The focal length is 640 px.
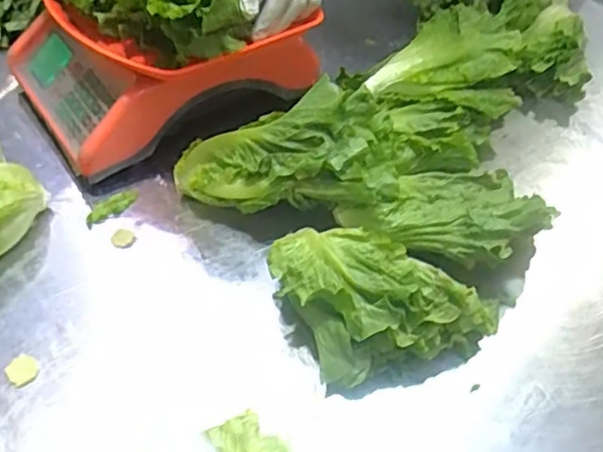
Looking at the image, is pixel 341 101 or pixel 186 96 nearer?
pixel 341 101

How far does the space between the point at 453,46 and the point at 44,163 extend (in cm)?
46.8

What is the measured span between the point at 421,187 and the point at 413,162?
0.169ft

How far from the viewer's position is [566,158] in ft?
2.325

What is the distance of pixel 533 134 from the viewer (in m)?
0.739

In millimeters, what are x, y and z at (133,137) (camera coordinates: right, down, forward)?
(-175, -93, 668)

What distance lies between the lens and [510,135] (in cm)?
73.5

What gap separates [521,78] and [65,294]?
58.2 cm

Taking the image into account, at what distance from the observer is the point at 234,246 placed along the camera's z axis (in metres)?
0.618

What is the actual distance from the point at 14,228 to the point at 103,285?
0.105 m

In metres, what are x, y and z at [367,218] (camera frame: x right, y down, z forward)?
(0.061, -0.006, 0.591)

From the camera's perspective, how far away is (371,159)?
1.946 feet

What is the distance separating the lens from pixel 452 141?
635 mm

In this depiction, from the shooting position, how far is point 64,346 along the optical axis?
0.538m

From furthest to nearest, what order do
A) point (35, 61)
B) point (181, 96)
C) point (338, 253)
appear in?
1. point (35, 61)
2. point (181, 96)
3. point (338, 253)

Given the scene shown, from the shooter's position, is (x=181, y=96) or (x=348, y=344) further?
(x=181, y=96)

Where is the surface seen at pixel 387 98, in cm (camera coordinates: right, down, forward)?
(9.2, -13.7, 68.5)

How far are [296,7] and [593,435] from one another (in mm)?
467

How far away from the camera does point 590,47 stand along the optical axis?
0.906 meters

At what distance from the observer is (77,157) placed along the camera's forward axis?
644mm

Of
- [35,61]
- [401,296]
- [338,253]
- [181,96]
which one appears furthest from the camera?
[35,61]

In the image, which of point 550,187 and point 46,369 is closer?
point 46,369

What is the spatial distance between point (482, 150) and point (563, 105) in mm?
150
